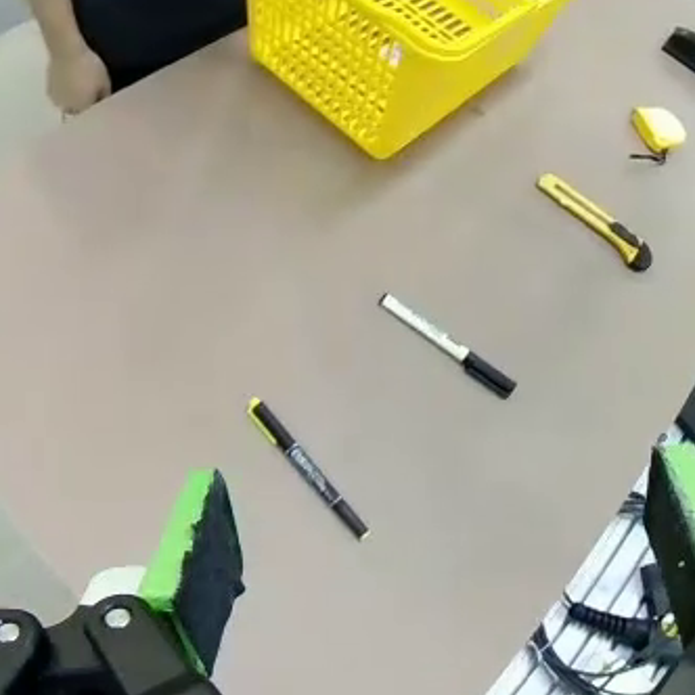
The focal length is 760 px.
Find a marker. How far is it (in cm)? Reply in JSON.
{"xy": [260, 415], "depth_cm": 55.6}
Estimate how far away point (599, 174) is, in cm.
81.5
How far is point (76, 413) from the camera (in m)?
0.520
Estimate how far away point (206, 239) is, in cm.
63.3
